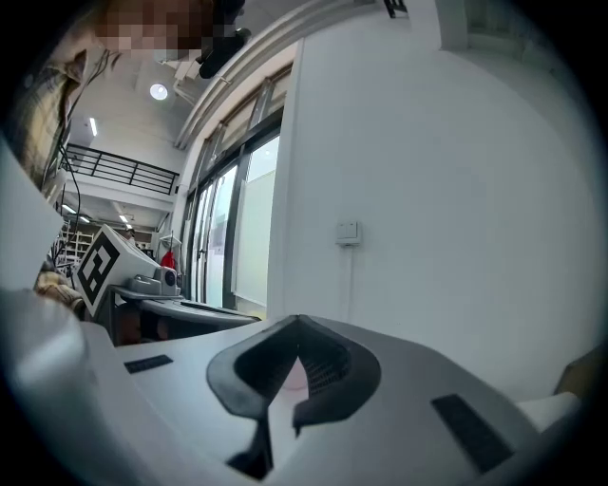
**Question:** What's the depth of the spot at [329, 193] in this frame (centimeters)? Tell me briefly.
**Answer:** The camera sees the spot at [329, 193] at a depth of 56.2 cm.

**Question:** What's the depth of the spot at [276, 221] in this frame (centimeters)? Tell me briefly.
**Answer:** The camera sees the spot at [276, 221] at a depth of 68.1 cm.

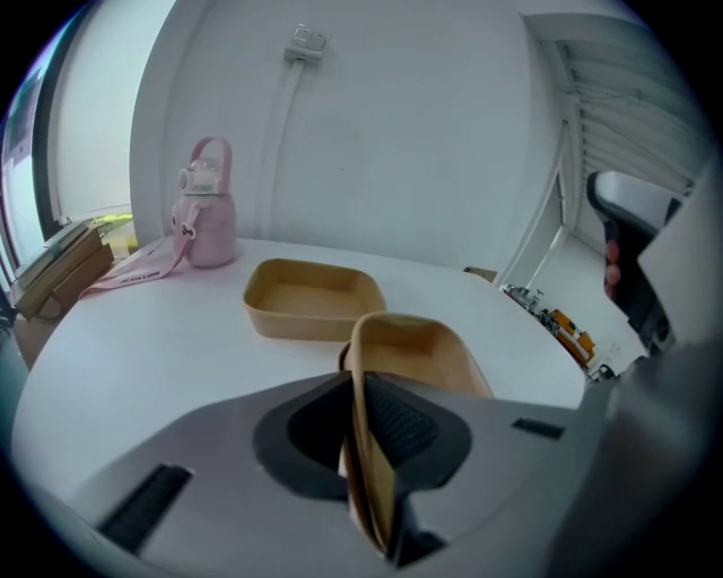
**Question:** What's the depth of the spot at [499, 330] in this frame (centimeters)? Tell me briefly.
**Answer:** The camera sees the spot at [499, 330] at a depth of 34.5 cm.

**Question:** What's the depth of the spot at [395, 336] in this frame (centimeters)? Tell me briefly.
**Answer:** The camera sees the spot at [395, 336] at a depth of 15.0 cm.

